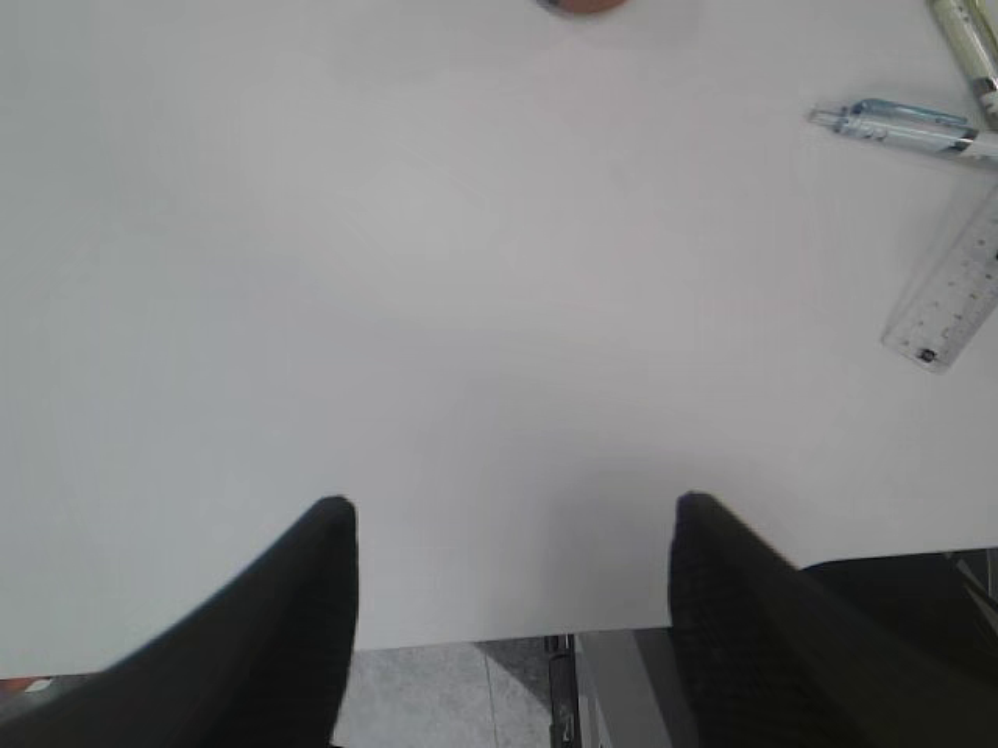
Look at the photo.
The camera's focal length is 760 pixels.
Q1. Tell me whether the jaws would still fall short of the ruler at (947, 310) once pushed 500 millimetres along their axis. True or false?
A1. false

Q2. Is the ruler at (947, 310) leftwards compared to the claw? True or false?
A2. false

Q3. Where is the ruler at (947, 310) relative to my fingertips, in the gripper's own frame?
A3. 188 millimetres right / 31 millimetres down / 216 millimetres forward

